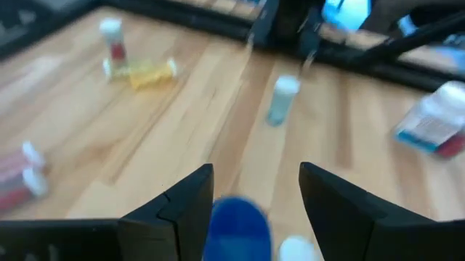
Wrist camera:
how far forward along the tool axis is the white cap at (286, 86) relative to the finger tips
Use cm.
17.8 centimetres.
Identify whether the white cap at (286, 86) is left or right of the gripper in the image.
Right.
